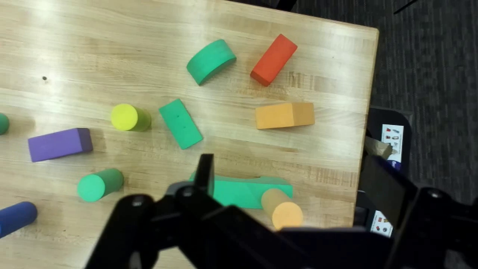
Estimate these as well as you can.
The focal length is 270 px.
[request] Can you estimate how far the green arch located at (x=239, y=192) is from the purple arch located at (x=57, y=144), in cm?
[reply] 28.2 cm
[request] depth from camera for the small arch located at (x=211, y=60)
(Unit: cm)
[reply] 42.3 cm
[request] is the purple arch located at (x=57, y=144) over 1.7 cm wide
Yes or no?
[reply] yes
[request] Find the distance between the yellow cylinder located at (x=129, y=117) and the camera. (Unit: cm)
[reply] 38.5 cm
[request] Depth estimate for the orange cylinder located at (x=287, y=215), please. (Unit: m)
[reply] 0.320 m
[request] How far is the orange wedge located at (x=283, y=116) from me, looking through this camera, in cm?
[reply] 43.3 cm
